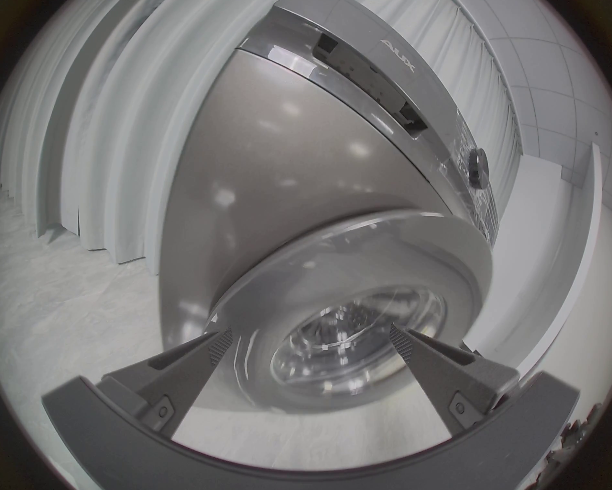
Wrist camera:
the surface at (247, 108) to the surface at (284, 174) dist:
5 centimetres
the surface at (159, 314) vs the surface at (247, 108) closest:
The surface at (247, 108)
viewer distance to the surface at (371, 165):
13 centimetres
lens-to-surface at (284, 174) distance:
12 centimetres
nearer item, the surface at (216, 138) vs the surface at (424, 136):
The surface at (216, 138)
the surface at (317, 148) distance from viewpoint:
12 centimetres
